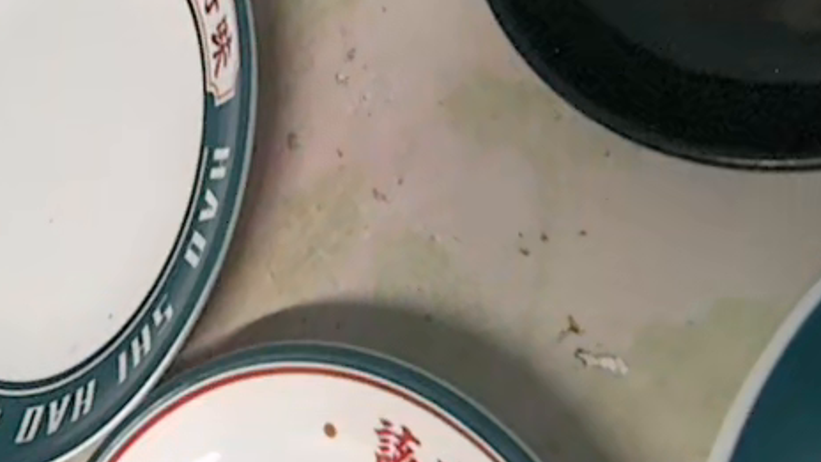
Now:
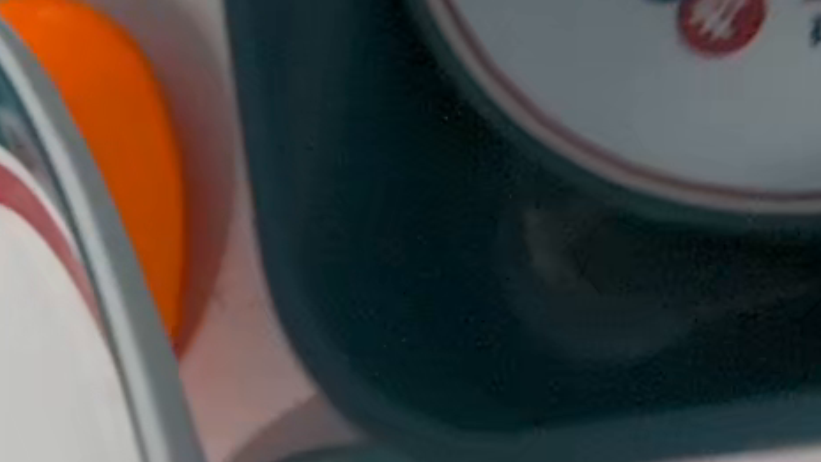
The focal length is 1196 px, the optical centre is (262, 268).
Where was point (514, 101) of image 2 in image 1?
out of view
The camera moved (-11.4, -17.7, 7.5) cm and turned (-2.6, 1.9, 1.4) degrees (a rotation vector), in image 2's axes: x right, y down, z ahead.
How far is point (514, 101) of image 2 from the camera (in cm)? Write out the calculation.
In image 1: out of view, so can't triangulate
Estimated depth ≈ 26.4 cm
